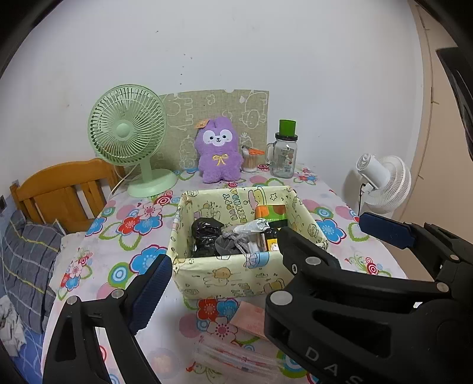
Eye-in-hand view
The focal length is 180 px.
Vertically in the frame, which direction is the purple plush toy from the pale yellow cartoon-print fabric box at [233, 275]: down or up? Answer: Up
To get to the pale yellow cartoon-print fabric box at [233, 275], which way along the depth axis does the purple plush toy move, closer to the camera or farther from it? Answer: Closer
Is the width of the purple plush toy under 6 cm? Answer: Nope
